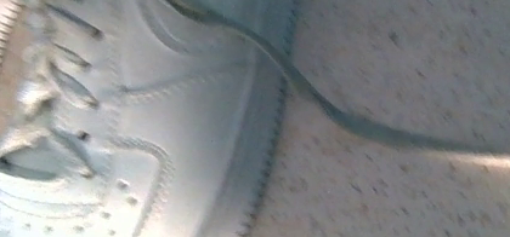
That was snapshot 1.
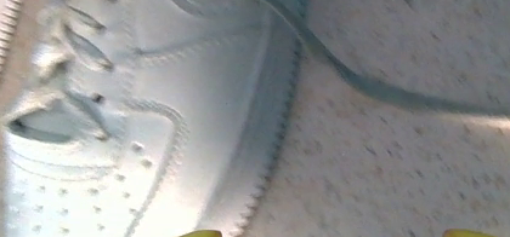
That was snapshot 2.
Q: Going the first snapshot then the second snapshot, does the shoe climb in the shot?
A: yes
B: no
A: A
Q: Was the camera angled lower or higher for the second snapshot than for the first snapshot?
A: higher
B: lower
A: B
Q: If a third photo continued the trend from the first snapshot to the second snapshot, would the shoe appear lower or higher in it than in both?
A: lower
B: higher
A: B
